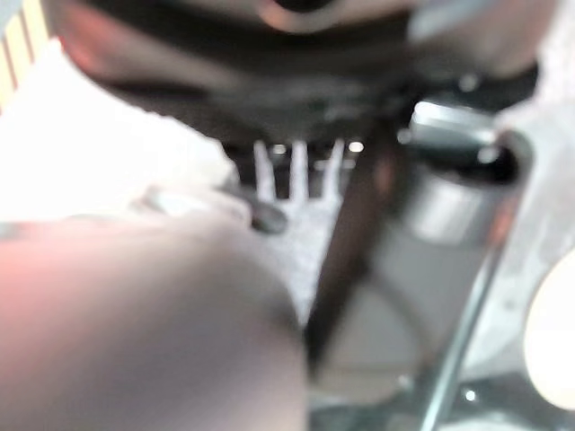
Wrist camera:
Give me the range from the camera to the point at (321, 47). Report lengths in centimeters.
Looks like 4.2 cm.
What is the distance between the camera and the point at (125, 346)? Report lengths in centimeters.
The camera is 8.0 cm from the point at (125, 346).
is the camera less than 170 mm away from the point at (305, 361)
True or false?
True.
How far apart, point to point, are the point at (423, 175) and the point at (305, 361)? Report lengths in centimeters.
Around 6.8 cm.
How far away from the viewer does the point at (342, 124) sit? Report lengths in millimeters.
About 63 mm from the camera.
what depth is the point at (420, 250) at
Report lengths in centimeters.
5.6 cm.
